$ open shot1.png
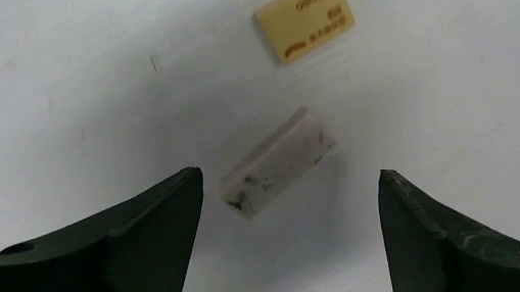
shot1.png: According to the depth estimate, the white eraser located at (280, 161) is 0.170 m from the camera.
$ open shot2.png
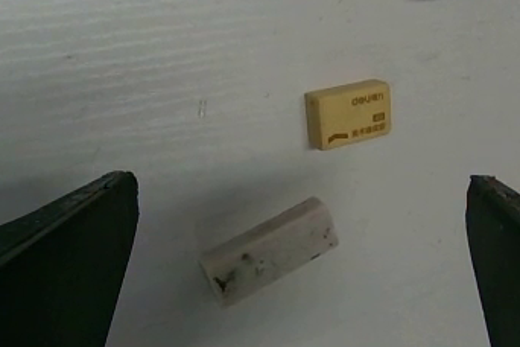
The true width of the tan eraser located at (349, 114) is 0.023 m.
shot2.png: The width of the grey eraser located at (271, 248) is 0.022 m.
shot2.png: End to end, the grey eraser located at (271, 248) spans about 0.054 m.
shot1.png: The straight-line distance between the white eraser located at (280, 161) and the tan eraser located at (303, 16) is 0.060 m.
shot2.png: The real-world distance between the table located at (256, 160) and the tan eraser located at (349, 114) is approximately 0.040 m.
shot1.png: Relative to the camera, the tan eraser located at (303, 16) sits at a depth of 0.147 m.
